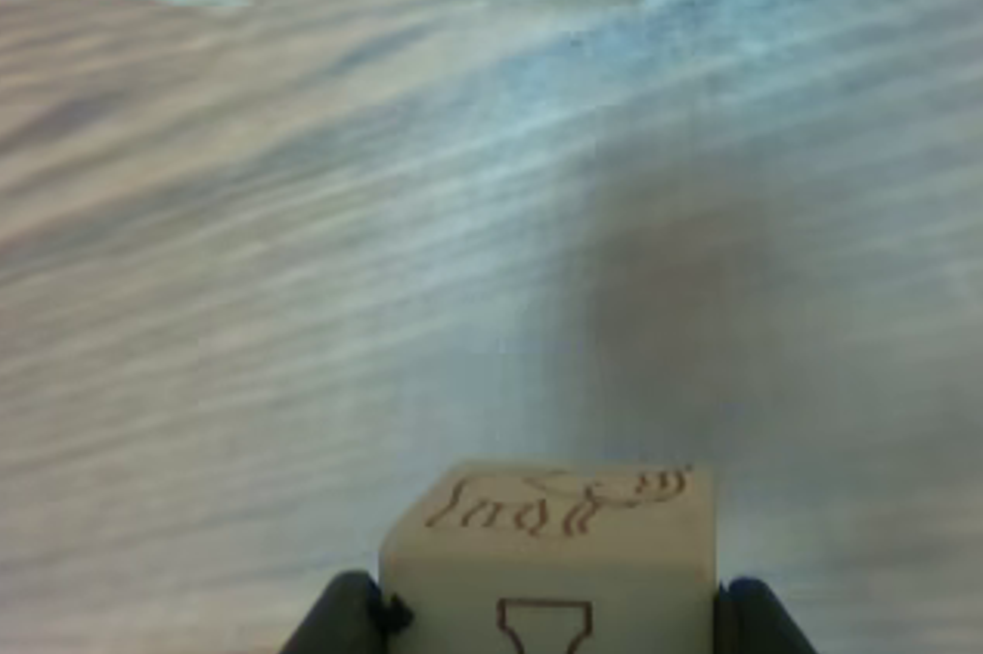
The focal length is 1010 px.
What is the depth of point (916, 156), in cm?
21.5
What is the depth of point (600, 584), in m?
0.081
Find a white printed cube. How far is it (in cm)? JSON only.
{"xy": [550, 574], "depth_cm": 8.1}
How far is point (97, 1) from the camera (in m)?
0.228
